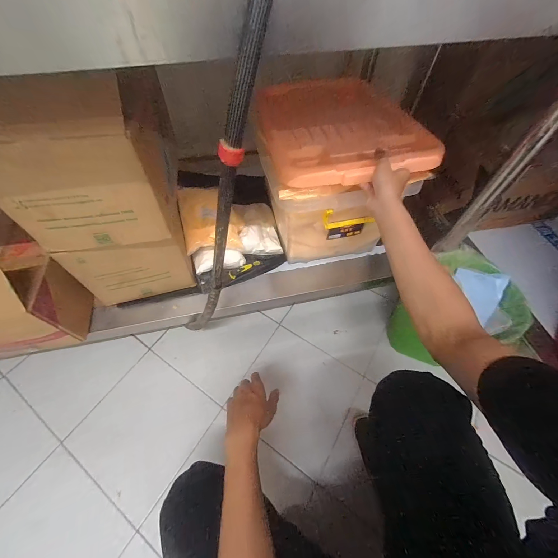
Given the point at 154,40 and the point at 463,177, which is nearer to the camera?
the point at 154,40

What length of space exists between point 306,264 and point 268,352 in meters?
0.298

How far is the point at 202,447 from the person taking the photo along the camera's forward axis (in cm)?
68.2

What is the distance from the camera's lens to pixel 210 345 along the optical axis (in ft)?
2.749

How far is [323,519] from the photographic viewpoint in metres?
0.595

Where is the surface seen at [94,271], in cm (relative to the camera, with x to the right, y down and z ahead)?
(-42.1, -1.6, 57.3)

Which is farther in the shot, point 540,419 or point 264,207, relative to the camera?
point 264,207

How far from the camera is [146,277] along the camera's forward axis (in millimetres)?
663

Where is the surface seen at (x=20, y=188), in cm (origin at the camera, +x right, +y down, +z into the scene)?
(-40.9, -14.3, 39.0)

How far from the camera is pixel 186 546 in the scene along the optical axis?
1.285 feet

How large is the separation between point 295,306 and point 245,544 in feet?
2.097

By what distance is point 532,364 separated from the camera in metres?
0.278

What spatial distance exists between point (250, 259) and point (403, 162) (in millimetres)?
477

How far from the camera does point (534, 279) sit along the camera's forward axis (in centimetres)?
92.8

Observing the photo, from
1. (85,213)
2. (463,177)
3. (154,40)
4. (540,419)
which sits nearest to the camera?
(540,419)

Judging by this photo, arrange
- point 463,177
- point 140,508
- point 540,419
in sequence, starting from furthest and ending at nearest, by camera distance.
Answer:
point 463,177 > point 140,508 > point 540,419

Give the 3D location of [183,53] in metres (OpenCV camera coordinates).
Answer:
(-0.238, -0.560, 0.620)

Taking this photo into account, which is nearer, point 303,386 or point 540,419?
point 540,419

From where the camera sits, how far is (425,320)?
0.416 metres

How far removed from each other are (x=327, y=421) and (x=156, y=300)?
58.1cm

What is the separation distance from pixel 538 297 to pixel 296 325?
0.847m

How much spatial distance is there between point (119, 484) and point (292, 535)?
436 mm

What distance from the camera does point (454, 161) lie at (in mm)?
855
